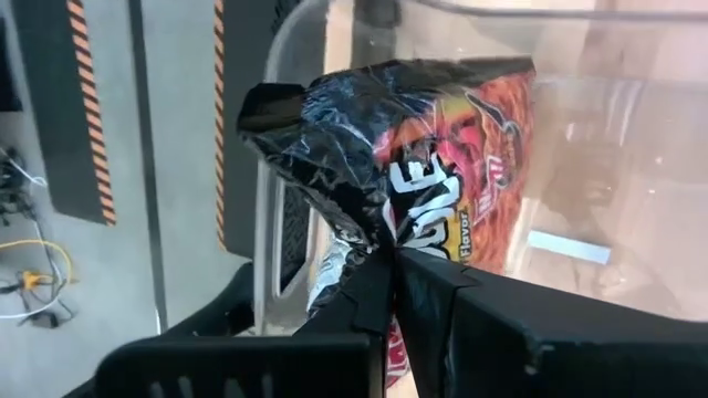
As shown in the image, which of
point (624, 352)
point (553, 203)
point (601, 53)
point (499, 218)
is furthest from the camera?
point (553, 203)

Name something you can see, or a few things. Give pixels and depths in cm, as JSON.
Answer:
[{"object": "dark red-black Maruchan noodle packet", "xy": [443, 145], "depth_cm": 11.4}]

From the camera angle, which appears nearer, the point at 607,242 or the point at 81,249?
the point at 607,242

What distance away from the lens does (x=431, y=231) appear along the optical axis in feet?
0.367

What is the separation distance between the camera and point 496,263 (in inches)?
5.84

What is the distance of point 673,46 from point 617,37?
2.2 centimetres

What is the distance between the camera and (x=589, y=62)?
17.5cm

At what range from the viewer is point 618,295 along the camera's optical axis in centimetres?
19.2

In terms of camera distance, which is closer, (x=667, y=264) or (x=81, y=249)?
(x=667, y=264)

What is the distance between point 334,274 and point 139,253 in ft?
5.245

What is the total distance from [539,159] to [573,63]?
50mm

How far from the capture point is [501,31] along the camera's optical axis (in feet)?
0.619

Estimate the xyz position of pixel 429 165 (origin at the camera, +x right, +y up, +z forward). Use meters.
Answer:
(0.022, 0.011, 0.110)

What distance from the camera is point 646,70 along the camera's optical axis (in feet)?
0.544

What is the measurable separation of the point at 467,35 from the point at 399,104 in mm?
116

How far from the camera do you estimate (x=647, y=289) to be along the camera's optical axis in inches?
7.29

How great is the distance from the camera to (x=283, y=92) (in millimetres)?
113

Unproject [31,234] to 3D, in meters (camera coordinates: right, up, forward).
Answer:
(-1.549, -0.154, 1.683)
